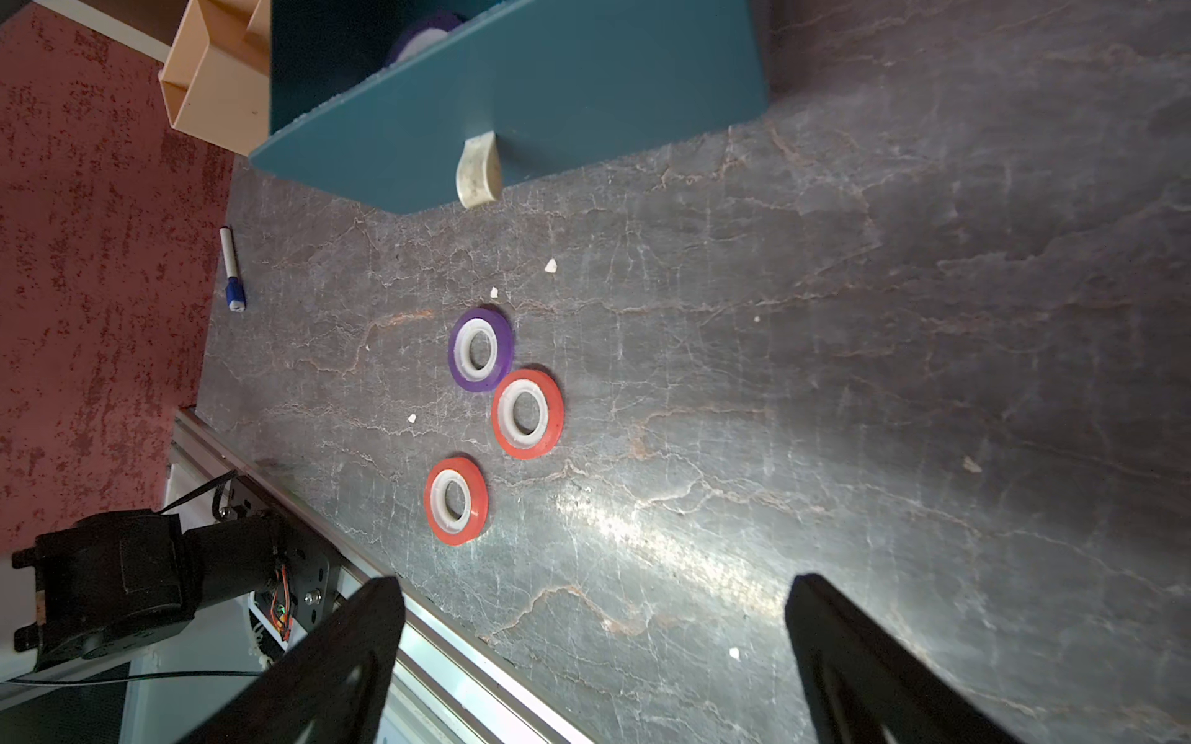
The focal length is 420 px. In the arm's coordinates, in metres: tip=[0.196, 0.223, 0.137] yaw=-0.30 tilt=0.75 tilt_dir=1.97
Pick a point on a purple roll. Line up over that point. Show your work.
Purple roll: pixel (481, 321)
Where the gripper would land: (725, 497)
Error right in the image ≈ -0.156 m
Error up in the image ≈ 0.094 m
Image right, in the arm's axes = (cos(yaw), sin(yaw)) = (cos(-0.30), sin(-0.30)) = (0.955, -0.296)
Image up, in the arm's axes = (-sin(yaw), cos(yaw)) = (0.296, 0.955)
Move = error right * image right + error up * image up = -0.156 * (0.955, -0.296) + 0.094 * (0.296, 0.955) = (-0.121, 0.136) m
Target = tip + move = (0.196, 0.223) + (-0.121, 0.136) = (0.075, 0.359) m
Length of the move = sqrt((-0.121)^2 + 0.136^2) = 0.182 m
Lined up before moving (within 0.02 m)? 0.182 >= 0.02, so no
